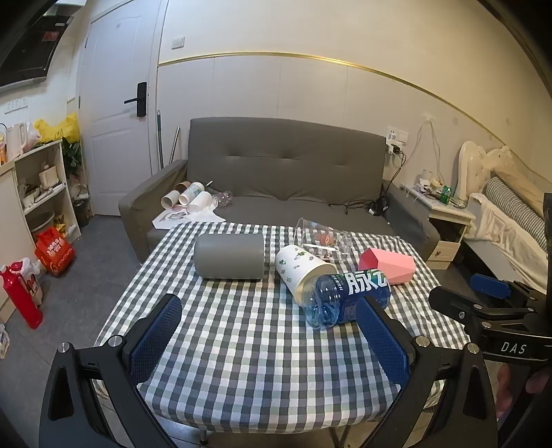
- dist the checked table located at [242, 345] to the cut blue-label bottle cup located at [345, 300], in centimeters? No need to be exact.
- It's about 13 centimetres.
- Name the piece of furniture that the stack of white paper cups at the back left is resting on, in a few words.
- the grey sofa
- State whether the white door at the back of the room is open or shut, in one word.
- Shut
- what depth is the grey cup located at [229, 255] at
In centimeters, please. No need to be exact.
- Looks like 30 centimetres.
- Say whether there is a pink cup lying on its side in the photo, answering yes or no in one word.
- Yes
- quick q: the cut blue-label bottle cup located at [345, 300] under 18 centimetres from the cam? Reply YES or NO.
- NO
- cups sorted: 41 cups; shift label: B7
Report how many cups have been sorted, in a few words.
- 41 cups
